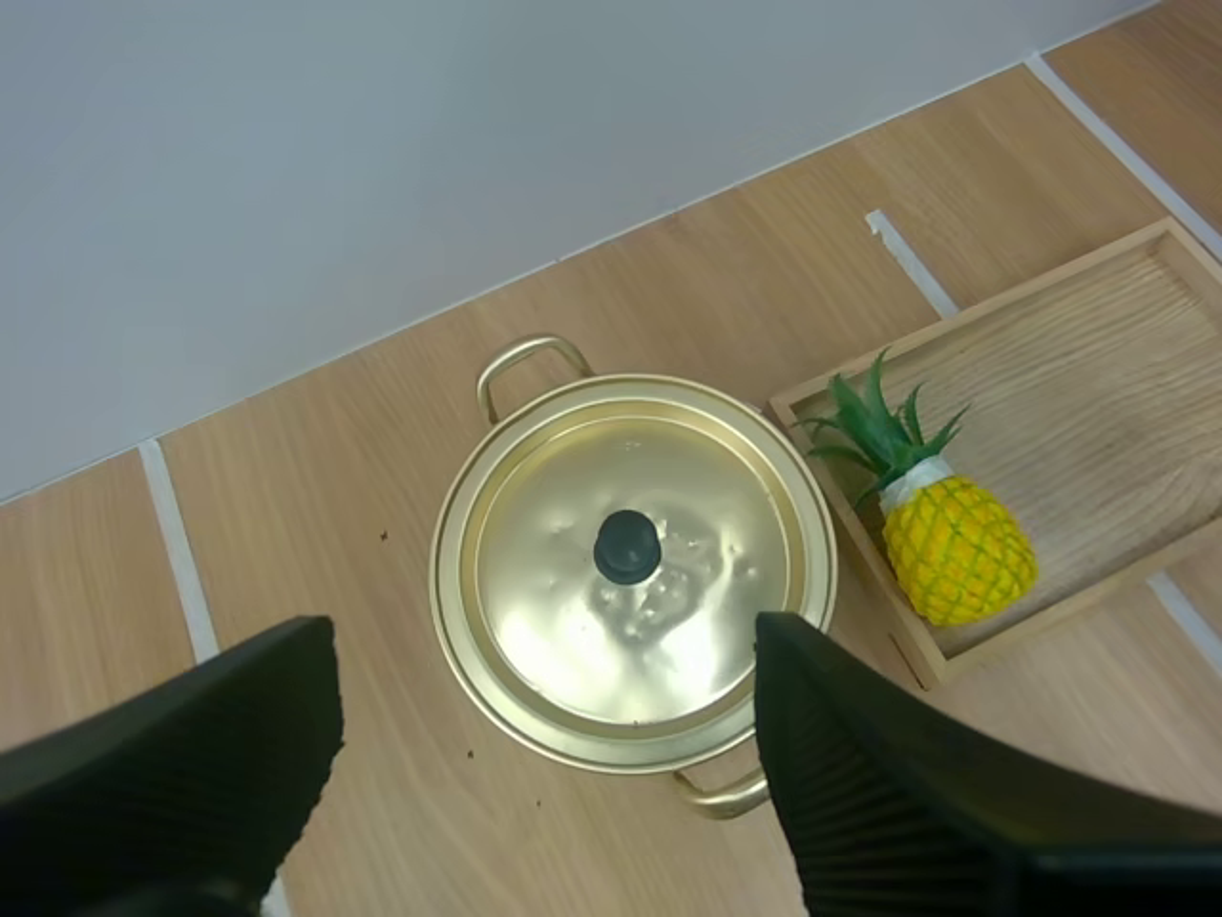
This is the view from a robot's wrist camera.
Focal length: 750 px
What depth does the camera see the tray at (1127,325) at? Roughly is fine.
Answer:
41cm.
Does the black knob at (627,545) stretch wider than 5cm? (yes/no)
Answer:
No.
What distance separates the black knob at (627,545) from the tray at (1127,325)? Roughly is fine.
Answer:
32cm.
